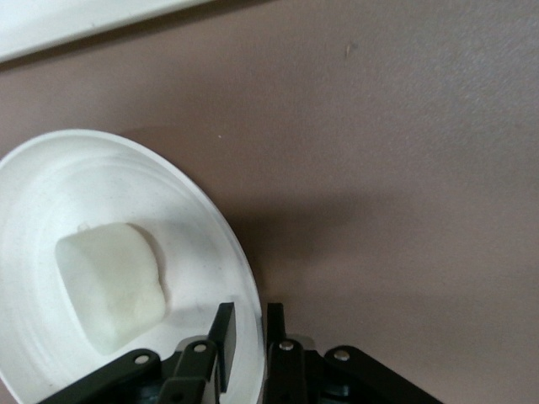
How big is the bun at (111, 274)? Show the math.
Real size: about 6.1 cm
Opposite edges: (91, 228), (138, 335)
Size in the image = sqrt((138 - 91)^2 + (335 - 228)^2) = 117 px
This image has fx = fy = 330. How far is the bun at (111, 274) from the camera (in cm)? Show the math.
Depth = focal length * real size / size in the image = 330 * 6.1 / 117 = 17.2 cm
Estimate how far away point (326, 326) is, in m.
0.163
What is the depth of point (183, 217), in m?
0.168
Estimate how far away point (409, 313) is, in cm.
15.0
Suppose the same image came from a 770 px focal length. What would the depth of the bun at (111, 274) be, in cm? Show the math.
Depth = focal length * real size / size in the image = 770 * 6.1 / 117 = 40.1 cm
